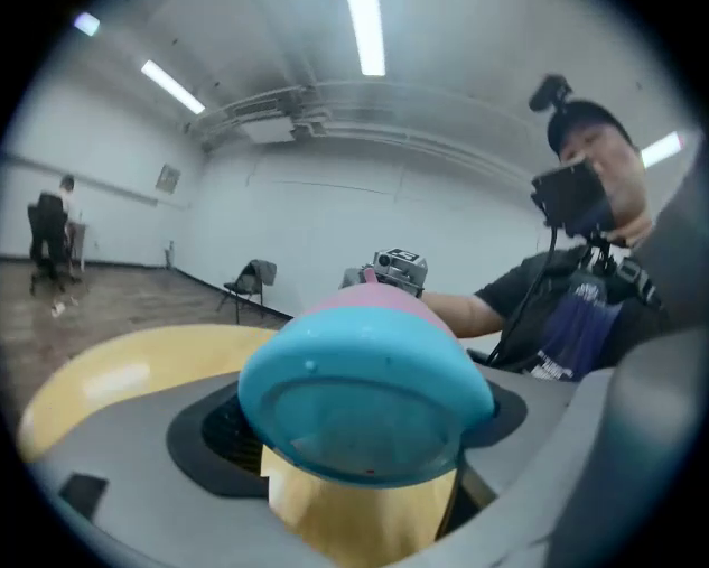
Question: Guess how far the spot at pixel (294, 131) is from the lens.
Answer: 2.2 m.

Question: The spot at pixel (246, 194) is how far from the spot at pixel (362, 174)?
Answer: 2.2 m.

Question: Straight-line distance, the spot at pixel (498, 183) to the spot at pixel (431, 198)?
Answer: 1.4 m.

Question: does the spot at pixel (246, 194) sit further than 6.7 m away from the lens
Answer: No.

